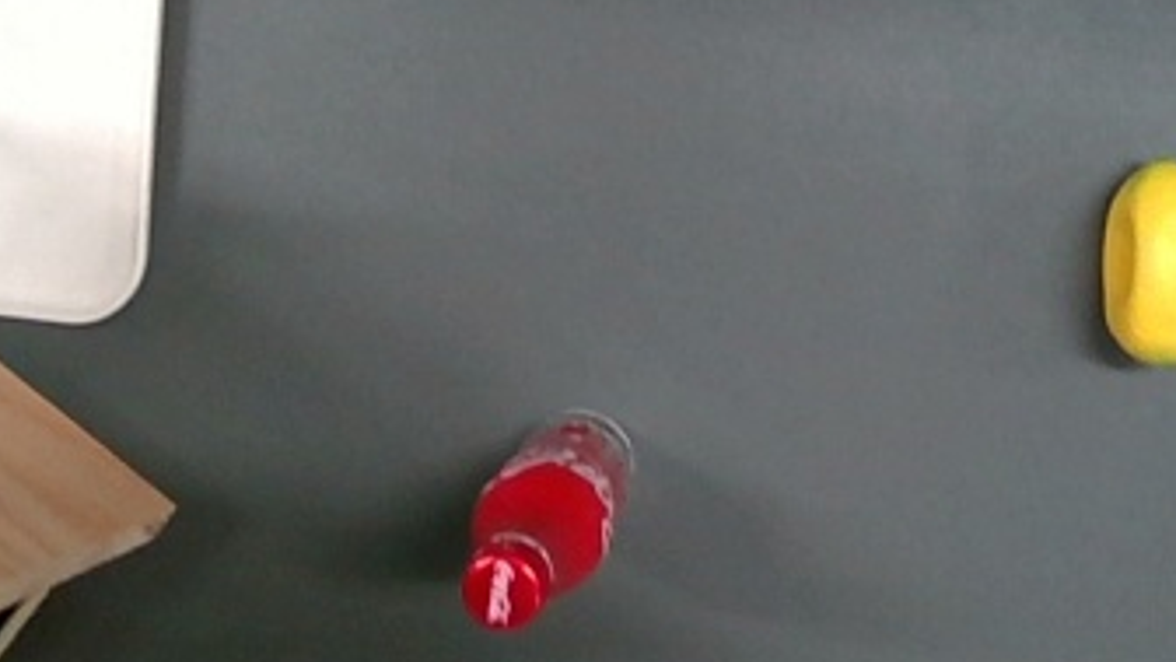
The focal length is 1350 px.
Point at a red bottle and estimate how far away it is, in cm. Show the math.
Position in the image: (544, 520)
Edge pixels: (494, 476), (597, 566)
Apparent span = √((597 - 494)² + (566 - 476)²) = 137 px
Physical span ≈ 5.2 cm
Depth = focal length × physical span / apparent span = 1350 × 5.2 / 137 = 51.2 cm
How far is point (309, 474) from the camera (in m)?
0.639
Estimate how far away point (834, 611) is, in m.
0.629
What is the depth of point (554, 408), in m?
0.628
